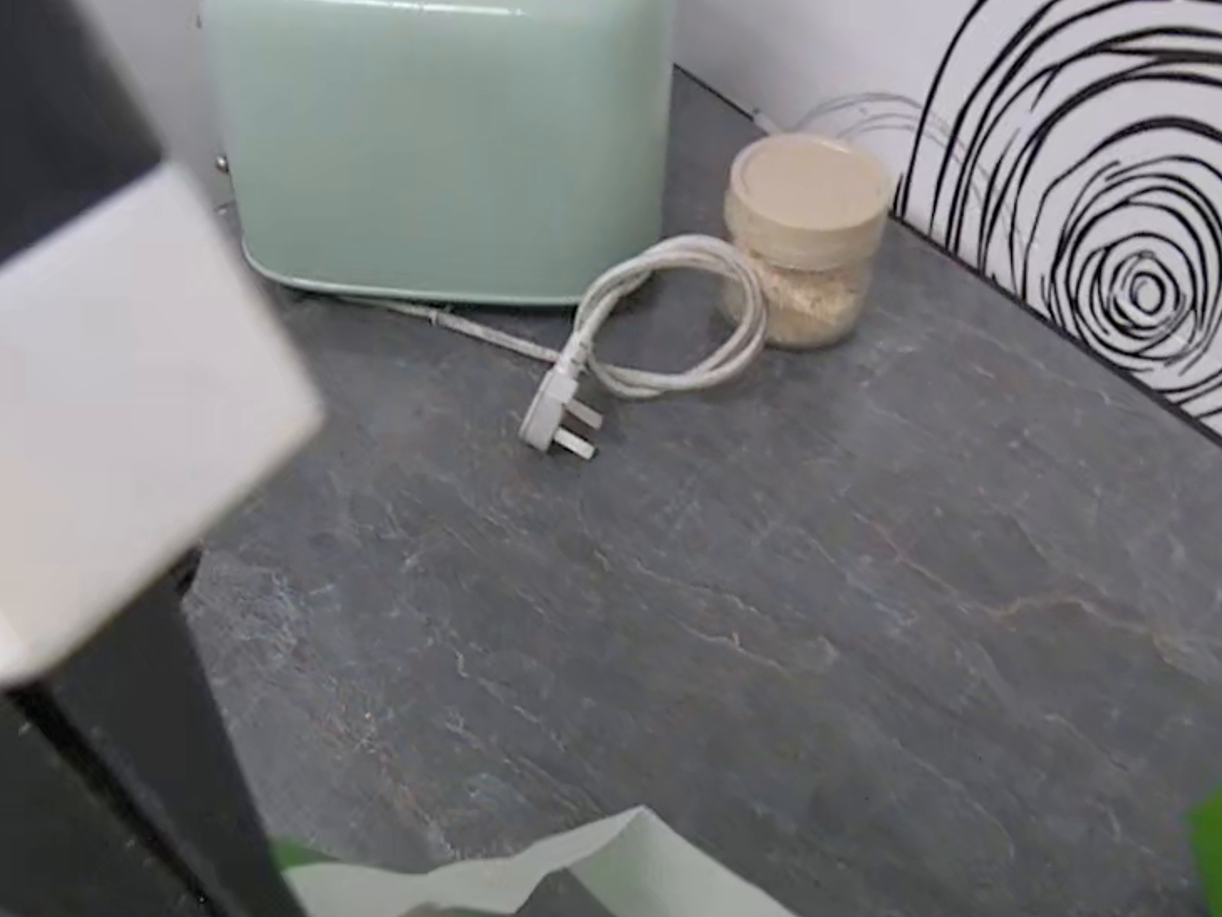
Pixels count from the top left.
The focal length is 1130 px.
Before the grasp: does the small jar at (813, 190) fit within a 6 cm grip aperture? no
